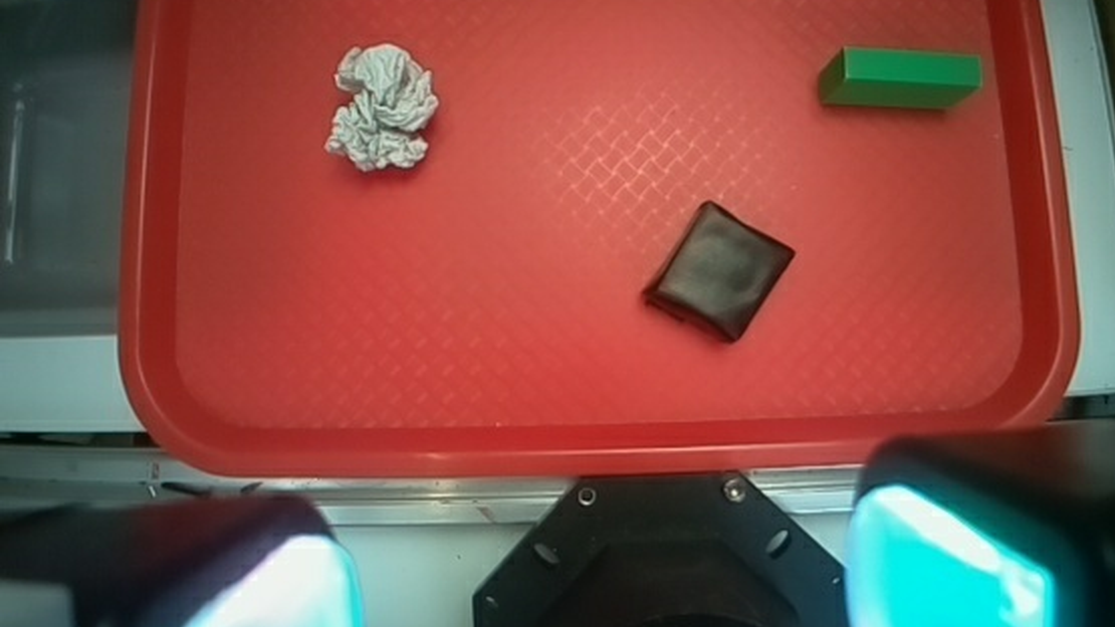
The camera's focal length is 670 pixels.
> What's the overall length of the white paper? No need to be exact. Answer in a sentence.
Measured along its longest side, the white paper is about 5 cm.
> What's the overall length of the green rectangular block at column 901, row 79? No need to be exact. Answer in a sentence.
Measured along its longest side, the green rectangular block at column 901, row 79 is about 7 cm.
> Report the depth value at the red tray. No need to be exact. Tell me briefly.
The depth of the red tray is 28 cm.
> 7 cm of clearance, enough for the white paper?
yes
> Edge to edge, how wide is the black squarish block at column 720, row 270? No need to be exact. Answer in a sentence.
In reality, the black squarish block at column 720, row 270 is 4 cm wide.
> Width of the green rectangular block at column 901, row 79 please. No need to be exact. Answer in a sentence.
The green rectangular block at column 901, row 79 is roughly 3 cm across.
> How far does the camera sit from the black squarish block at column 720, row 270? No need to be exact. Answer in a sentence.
The black squarish block at column 720, row 270 lies at roughly 27 cm from the camera.
